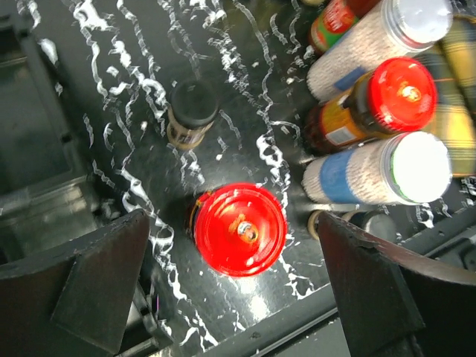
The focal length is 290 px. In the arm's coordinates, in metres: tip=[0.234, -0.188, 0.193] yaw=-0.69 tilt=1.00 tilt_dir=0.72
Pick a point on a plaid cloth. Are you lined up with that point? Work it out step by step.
Plaid cloth: at (451, 123)
Spot straight below the gripper: (218, 217)
Error right in the picture ≈ 0.337 m
Error up in the picture ≈ 0.129 m
Picture right, in the arm's axes = (cos(yaw), sin(yaw)) = (cos(-0.69), sin(-0.69)) = (0.771, -0.637)
Picture up, in the arm's axes = (-sin(yaw), cos(yaw)) = (0.637, 0.771)
Move = error right × picture right + error up × picture up = 0.337 × (0.771, -0.637) + 0.129 × (0.637, 0.771) = (0.342, -0.115) m
Target = tip + move = (0.234, -0.188) + (0.342, -0.115) = (0.576, -0.303) m
Length of the move = √(0.342² + (-0.115)²) = 0.361 m
Lined up (within 0.02 m)? 0.361 ≥ 0.02, so no
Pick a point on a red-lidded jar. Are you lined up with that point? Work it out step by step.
Red-lidded jar: at (236, 223)
Spot straight below the gripper: (218, 217)
Error right in the picture ≈ 0.012 m
Error up in the picture ≈ -0.004 m
Picture right, in the arm's axes = (cos(yaw), sin(yaw)) = (cos(-0.69), sin(-0.69)) = (0.771, -0.637)
Picture up, in the arm's axes = (-sin(yaw), cos(yaw)) = (0.637, 0.771)
Move = error right × picture right + error up × picture up = 0.012 × (0.771, -0.637) + (-0.004) × (0.637, 0.771) = (0.007, -0.011) m
Target = tip + move = (0.234, -0.188) + (0.007, -0.011) = (0.241, -0.199) m
Length of the move = √(0.007² + (-0.011)²) = 0.013 m
Lined up (within 0.02 m)? 0.013 < 0.02, so yes
